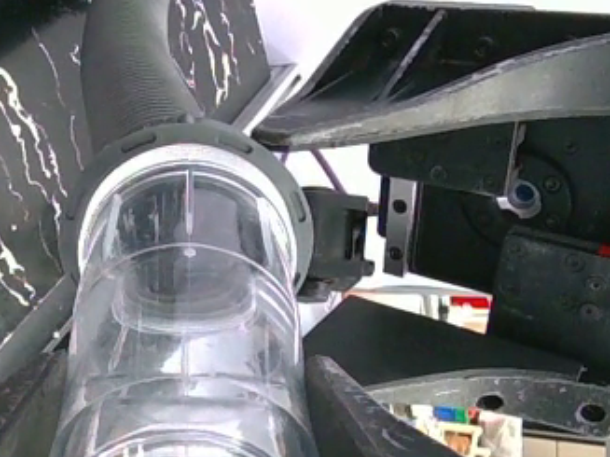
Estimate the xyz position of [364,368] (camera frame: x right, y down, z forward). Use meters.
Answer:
(0.019, 0.047, 0.248)

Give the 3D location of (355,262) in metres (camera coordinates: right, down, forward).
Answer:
(0.036, 0.026, 0.565)

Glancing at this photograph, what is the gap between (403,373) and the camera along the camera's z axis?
24.7 centimetres

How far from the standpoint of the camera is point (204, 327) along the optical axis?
12.9cm

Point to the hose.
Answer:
(124, 41)

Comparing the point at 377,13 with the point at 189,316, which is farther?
the point at 377,13

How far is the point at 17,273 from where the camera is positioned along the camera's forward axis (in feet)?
1.407

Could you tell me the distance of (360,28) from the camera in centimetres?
23.6

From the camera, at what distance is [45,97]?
45.7 centimetres

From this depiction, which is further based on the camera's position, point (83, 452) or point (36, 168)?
point (36, 168)

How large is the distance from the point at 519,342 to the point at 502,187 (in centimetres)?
5.8

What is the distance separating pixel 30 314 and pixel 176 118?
29.8 cm

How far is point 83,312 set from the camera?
0.140m

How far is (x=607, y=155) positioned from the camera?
24.7cm

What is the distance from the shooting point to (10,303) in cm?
42.3

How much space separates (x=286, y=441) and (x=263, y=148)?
0.095m

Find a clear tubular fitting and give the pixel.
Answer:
(185, 379)

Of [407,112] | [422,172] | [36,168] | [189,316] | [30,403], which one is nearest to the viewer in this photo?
[30,403]
